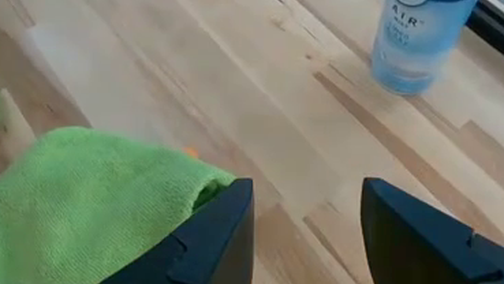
Only counting the approach direction, the green towel near (97, 193) is forward of the fingertip plane by 17.6 cm.
The side of the gripper that the green towel near (97, 193) is on is the left.
